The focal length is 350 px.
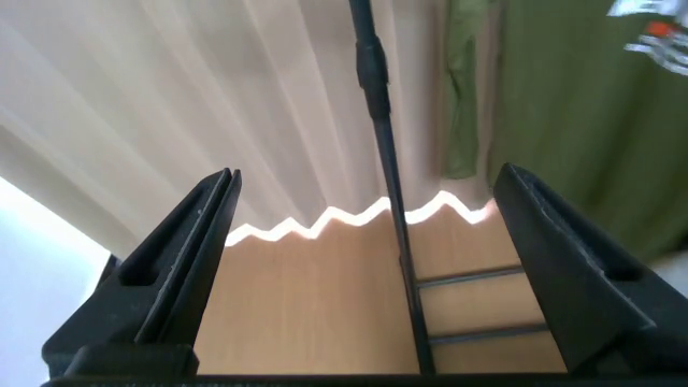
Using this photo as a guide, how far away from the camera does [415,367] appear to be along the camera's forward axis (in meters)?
0.848

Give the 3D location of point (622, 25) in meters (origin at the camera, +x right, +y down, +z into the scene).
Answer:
(0.281, -0.164, 0.341)

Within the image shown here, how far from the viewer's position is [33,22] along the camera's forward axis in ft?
1.924

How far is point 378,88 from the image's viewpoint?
1.142ft

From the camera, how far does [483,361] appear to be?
2.681 ft

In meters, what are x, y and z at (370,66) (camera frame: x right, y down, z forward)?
(0.030, -0.118, 0.328)

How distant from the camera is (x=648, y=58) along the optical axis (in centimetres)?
35.5

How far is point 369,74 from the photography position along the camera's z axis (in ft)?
1.095

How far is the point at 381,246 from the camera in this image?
104.3 cm

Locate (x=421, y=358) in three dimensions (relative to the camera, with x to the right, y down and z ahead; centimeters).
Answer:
(20.2, 40.4, 84.2)

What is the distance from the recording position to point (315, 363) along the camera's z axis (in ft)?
2.956

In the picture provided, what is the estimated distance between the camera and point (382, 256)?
3.354 feet
